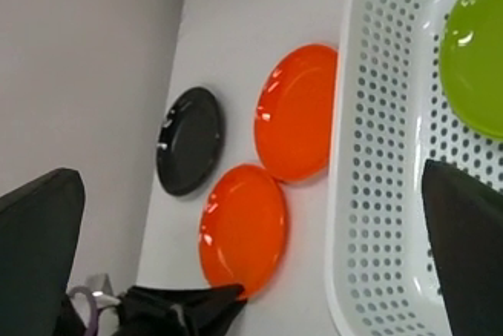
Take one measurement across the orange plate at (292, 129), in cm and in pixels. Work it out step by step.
Real span ≈ 14.8 cm
Edge pixels: (287, 181), (300, 48)
Span in the image = √((300 - 287)² + (181 - 48)²) = 134 px
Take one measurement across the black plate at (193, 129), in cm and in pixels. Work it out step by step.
Real span ≈ 14.4 cm
Edge pixels: (190, 89), (190, 191)
Span in the image = 191 - 89 = 102 px
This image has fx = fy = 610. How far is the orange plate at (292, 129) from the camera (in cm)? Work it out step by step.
Depth = focal length × real span / span in the image = 610 × 14.8 / 134 = 67.4 cm
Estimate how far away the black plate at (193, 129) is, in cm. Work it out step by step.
Depth = focal length × real span / span in the image = 610 × 14.4 / 102 = 86.1 cm
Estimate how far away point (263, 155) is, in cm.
68.4
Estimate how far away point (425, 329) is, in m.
0.459
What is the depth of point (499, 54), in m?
0.469
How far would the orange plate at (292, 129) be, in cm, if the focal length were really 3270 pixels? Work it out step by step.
Depth = focal length × real span / span in the image = 3270 × 14.8 / 134 = 361.2 cm
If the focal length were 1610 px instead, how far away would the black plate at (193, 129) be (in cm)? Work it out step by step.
Depth = focal length × real span / span in the image = 1610 × 14.4 / 102 = 227.3 cm
